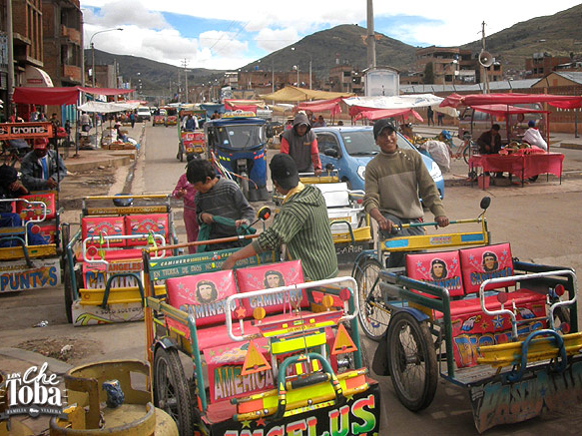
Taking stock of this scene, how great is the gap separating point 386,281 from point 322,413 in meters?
2.00

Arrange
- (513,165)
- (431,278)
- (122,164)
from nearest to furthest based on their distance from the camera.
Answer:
(431,278) → (513,165) → (122,164)

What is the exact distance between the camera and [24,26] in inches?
1582

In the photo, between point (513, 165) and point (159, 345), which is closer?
point (159, 345)

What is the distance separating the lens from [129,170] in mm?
26125

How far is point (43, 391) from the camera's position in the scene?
10.1 ft

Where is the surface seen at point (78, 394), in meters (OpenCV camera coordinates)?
(-1.02, 0.84, 3.14)

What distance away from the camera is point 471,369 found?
184 inches

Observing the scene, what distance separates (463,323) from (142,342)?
136 inches

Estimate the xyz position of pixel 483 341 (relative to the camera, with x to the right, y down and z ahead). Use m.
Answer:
(1.43, 0.92, 4.91)

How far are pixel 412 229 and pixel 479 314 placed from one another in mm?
1588

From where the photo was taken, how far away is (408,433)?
452 centimetres

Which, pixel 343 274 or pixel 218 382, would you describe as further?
pixel 343 274

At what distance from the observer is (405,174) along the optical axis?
20.8ft

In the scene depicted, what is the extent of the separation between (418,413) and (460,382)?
562mm

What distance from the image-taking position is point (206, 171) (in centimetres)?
635

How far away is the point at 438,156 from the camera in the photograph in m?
21.0

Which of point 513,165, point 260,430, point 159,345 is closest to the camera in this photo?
point 260,430

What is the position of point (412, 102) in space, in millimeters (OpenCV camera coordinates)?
(3994, -3799, 21650)

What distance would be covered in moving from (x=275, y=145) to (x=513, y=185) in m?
18.9

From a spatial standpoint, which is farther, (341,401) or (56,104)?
(56,104)

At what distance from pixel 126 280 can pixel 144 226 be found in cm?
107

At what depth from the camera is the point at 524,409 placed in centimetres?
437
